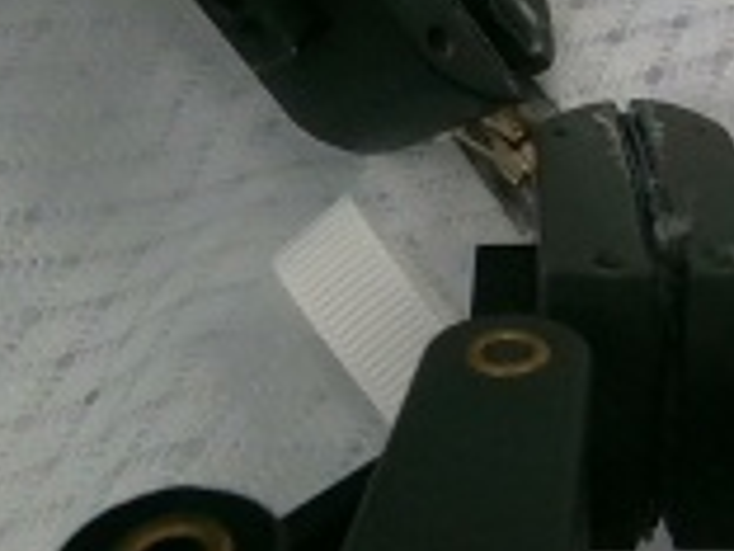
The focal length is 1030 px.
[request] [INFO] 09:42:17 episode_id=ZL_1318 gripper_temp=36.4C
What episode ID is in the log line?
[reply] ZL_1318
[request] Estimate the true distance between the spot at (124, 459) and the short white ribbed strip at pixel (355, 280). Give it in cm.
[reply] 3.7 centimeters
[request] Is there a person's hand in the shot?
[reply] No, none visible.
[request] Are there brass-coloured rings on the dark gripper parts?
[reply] Yes, brass-coloured rings are visible on the dark parts.
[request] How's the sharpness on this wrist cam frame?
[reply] Soft and blurry, low detail.
